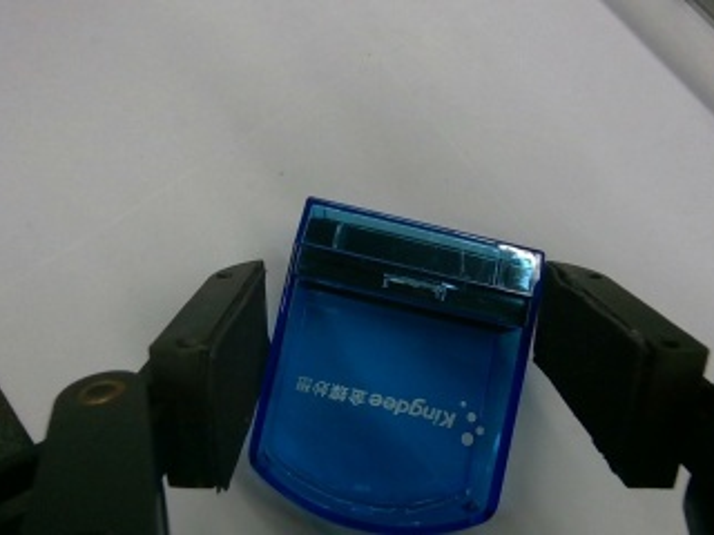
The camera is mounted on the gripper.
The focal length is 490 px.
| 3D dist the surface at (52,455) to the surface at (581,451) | 4.1 inches |
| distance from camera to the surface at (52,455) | 2.1 inches |
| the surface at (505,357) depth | 3.6 inches |
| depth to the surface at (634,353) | 2.6 inches |
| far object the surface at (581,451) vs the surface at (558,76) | the surface at (558,76) |
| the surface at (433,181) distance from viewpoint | 4.9 inches |
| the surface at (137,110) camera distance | 5.0 inches |
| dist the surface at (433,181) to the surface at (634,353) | 2.7 inches |
